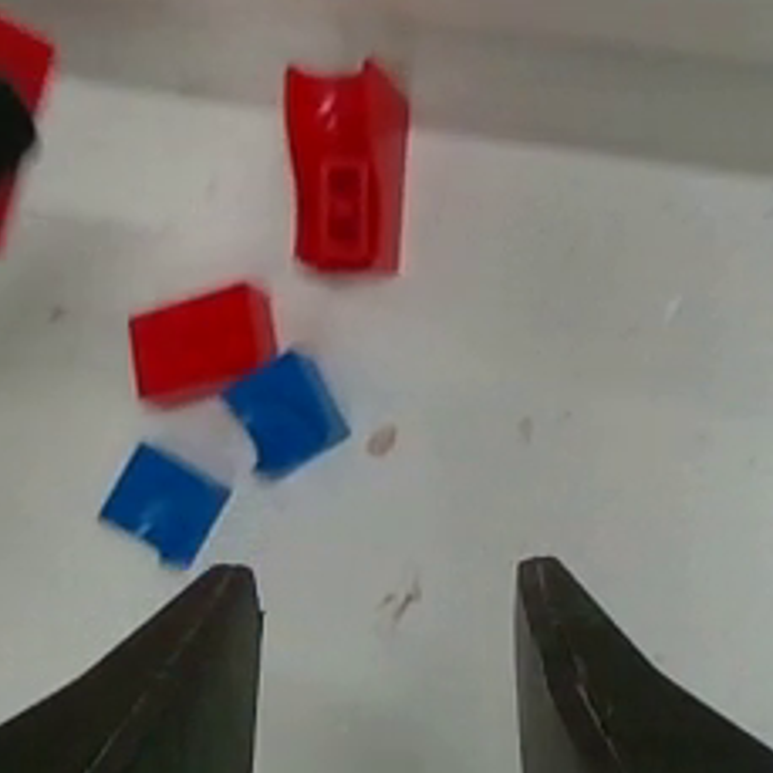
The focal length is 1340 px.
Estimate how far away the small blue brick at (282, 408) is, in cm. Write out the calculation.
Actual size ≈ 1.7 cm
Edges: (263, 369), (308, 459)
Size in pixels = √((308 - 263)² + (459 - 369)²) = 101 px
Depth = focal length · actual size / size in pixels = 1340 · 1.7 / 101 = 22.6 cm
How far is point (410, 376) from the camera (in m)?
0.224
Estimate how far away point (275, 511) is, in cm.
22.7
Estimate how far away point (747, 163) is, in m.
0.213
